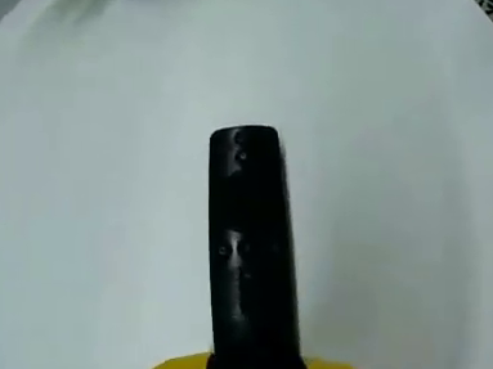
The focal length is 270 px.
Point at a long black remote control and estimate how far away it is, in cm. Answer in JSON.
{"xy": [260, 367], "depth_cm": 10.2}
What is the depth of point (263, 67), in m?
0.17
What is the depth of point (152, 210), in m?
0.15
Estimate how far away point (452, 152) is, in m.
0.15
